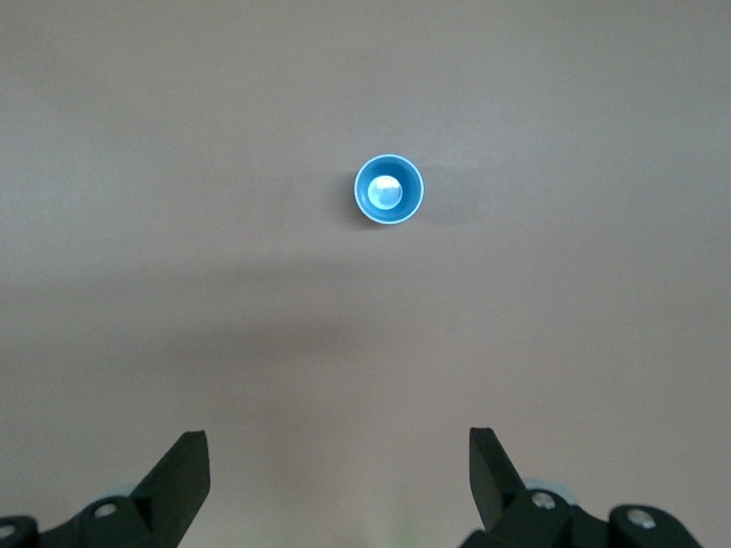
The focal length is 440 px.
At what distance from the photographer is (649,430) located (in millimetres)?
660

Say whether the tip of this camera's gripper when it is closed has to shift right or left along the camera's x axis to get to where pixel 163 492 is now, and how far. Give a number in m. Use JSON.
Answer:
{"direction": "left", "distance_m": 0.044}

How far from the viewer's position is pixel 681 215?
61.0 centimetres

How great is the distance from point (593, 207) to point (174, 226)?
1.922 feet

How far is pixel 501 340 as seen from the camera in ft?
2.101

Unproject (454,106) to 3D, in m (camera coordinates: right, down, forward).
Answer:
(0.115, -0.227, 0.592)

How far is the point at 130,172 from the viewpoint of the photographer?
1.994 ft

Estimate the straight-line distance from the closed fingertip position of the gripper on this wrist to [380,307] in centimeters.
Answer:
47.4

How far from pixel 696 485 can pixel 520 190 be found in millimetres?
534

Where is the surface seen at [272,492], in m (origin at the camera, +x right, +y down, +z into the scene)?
(-0.149, 0.336, 0.681)

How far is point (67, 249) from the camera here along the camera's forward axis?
62.3cm

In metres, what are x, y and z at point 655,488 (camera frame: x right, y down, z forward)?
(0.441, 0.327, 0.674)

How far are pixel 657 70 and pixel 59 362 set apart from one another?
934mm

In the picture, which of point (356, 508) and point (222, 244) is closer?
point (222, 244)

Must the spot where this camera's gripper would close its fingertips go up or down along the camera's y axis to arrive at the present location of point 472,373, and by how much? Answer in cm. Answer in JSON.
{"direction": "down", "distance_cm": 8.4}

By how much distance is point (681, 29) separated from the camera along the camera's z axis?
57.3cm

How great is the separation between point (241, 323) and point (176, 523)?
20.90 inches

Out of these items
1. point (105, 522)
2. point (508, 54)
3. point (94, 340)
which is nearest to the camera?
point (105, 522)

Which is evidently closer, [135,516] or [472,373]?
[135,516]

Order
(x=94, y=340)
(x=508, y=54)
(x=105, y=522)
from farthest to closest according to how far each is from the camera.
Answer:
(x=94, y=340) → (x=508, y=54) → (x=105, y=522)

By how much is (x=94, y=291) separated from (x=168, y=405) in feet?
0.652

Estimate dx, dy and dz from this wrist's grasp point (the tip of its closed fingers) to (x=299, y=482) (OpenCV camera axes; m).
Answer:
(-0.095, 0.259, 0.515)

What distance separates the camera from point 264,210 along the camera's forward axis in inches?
24.29

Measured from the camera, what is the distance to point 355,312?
25.12 inches

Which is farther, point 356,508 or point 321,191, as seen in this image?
point 356,508

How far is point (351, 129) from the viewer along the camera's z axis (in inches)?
23.57

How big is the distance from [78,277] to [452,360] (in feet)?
1.817
